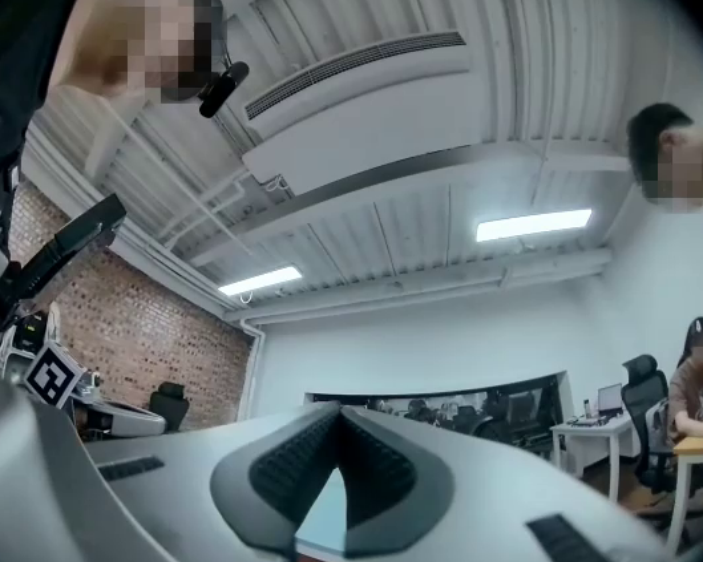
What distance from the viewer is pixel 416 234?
2161 mm

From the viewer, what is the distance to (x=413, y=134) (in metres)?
1.100

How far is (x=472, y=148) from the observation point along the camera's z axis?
1.310 m

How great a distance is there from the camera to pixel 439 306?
2642 mm

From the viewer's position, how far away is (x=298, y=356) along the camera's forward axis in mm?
2931

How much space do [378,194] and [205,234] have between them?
202.2 cm

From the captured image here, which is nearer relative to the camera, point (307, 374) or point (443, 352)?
point (443, 352)

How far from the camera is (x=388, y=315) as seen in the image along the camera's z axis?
9.264 feet

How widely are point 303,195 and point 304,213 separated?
218mm

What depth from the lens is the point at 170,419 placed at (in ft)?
4.440

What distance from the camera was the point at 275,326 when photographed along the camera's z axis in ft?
11.083

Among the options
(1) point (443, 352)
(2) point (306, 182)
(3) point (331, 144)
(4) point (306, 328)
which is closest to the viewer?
(3) point (331, 144)

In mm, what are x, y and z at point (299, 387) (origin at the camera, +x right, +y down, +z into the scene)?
(-756, 1565, 2660)

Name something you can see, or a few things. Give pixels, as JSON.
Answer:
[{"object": "brick wall", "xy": [146, 344]}, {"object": "seated person", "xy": [698, 389]}, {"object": "pale blue table", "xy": [323, 517]}]

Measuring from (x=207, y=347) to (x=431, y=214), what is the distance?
3.388 meters

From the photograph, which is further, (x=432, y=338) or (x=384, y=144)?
(x=432, y=338)

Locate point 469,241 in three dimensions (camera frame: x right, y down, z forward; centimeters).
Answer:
(140.0, -48.4, 219.8)

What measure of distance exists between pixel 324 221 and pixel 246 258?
4.020 feet
